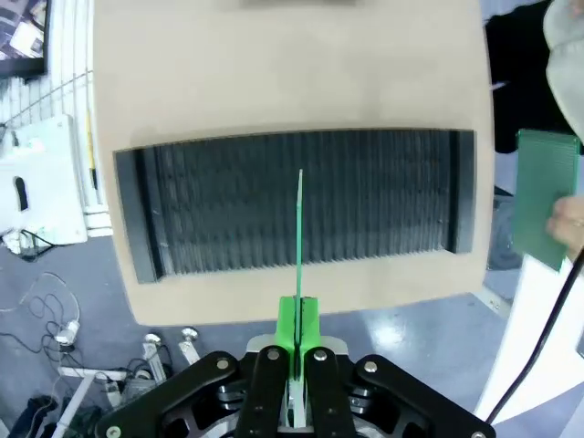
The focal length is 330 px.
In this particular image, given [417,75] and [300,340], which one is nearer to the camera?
[300,340]

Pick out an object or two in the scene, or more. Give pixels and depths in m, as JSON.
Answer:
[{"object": "long black ribbed rack", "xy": [333, 201], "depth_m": 0.427}]

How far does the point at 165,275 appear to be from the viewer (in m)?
0.432

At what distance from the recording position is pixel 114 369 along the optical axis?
4.940 ft

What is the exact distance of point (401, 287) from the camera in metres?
0.494

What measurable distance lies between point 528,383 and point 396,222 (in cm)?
67.4

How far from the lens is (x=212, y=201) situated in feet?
1.355

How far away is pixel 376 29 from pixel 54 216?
658 mm

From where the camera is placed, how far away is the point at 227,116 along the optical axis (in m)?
0.406

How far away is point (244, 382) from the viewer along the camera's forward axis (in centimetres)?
10.6

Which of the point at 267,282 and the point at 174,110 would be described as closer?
the point at 174,110

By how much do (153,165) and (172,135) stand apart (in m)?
0.049

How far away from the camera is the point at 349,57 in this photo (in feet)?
1.301

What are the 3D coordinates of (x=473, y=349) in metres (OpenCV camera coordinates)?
(1.096, 0.734, 1.662)

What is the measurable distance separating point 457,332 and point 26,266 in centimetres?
238.1

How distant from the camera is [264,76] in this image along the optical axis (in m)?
0.395

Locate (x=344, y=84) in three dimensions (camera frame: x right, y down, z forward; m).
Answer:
(0.072, -0.193, 0.407)

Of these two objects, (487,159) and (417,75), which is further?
(487,159)
